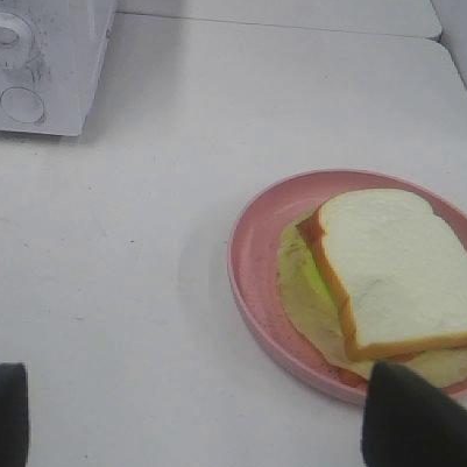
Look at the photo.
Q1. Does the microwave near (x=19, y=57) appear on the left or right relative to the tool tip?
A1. left

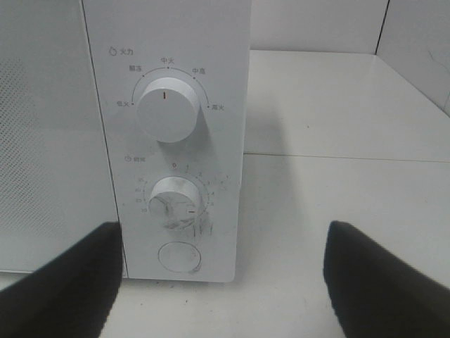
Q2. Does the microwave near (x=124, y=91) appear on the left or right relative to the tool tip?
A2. left

